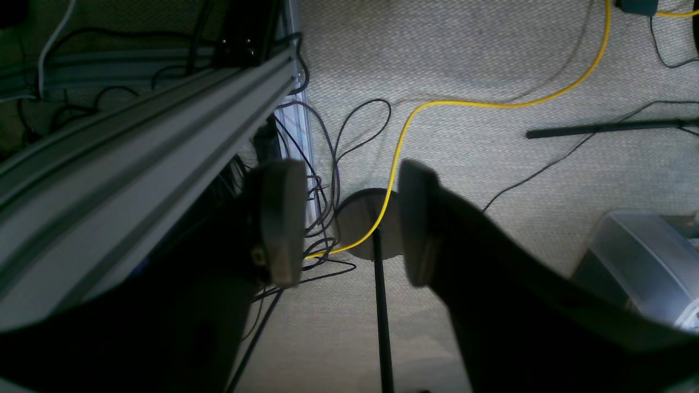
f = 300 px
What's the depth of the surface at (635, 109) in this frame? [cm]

61.2 cm

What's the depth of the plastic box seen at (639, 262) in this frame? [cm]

66.8 cm

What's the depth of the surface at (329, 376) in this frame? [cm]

131.0 cm

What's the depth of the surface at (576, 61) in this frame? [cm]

56.5 cm

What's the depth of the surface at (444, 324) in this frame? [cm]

105.5 cm

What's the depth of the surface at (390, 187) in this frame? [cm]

70.9 cm

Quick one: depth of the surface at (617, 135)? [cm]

64.4 cm

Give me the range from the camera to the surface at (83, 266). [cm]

13.9 cm

